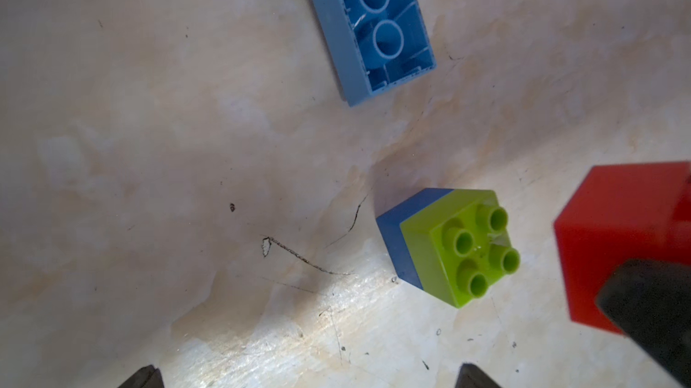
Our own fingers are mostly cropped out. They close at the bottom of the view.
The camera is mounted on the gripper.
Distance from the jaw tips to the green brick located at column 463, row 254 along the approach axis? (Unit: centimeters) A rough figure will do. Around 3 centimeters
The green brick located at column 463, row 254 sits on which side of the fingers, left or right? Right
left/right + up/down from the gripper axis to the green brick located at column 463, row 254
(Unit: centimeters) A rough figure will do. Right by 6 centimeters; up by 3 centimeters
